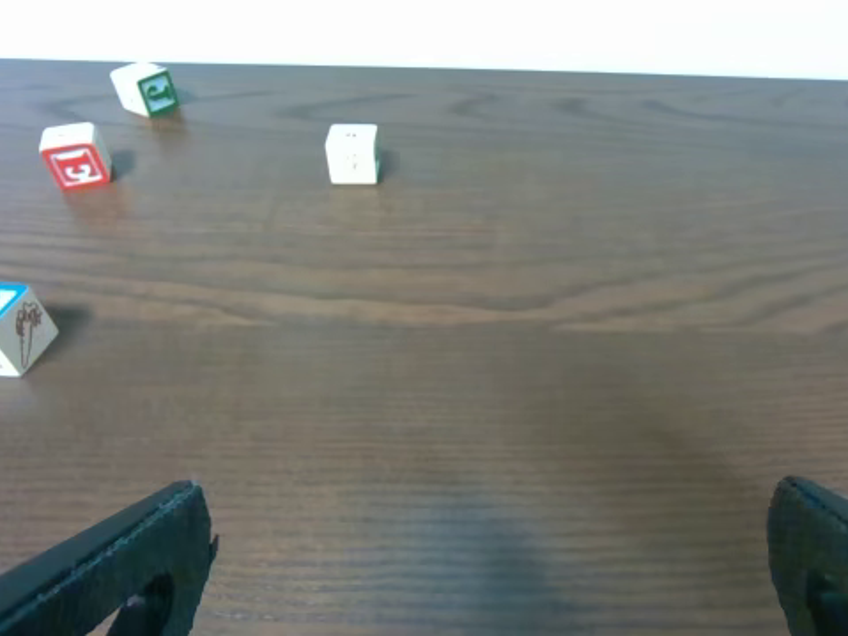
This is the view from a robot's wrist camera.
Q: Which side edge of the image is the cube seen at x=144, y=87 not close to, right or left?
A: right
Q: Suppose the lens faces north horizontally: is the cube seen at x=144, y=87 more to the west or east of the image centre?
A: west
